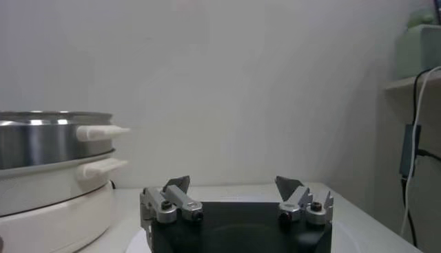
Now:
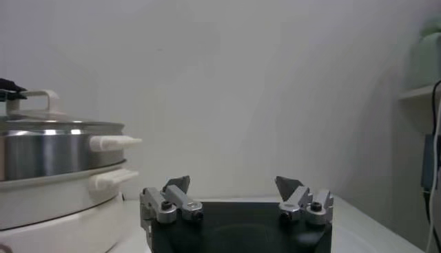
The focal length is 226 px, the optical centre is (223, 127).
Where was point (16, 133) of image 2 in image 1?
[1, 123]
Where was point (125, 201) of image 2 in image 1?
[115, 189]
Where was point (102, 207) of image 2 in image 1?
[91, 195]
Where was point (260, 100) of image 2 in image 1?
[249, 90]
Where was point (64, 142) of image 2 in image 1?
[50, 132]
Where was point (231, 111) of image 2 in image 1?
[220, 100]
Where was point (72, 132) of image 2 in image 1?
[59, 122]
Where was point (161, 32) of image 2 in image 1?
[149, 20]
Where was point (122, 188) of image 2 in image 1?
[111, 177]
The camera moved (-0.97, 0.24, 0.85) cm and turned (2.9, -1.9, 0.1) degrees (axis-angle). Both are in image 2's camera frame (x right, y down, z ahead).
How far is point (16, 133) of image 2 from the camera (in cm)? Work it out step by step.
In image 1: (1, 123)
Lens distortion: small
Corrected for the turn = (1, 123) rotated by (-2.9, 1.9, -0.1) degrees = (15, 135)
Shift in y = 135 - 133 = 2 px, too small to triangulate
Depth ≈ 27.7 cm
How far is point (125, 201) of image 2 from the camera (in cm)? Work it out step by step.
In image 1: (115, 189)
Lens distortion: small
Corrected for the turn = (115, 189) rotated by (-2.9, 1.9, -0.1) degrees = (123, 201)
Shift in x = 123 - 125 = -2 px, too small to triangulate
Depth ≈ 69.0 cm
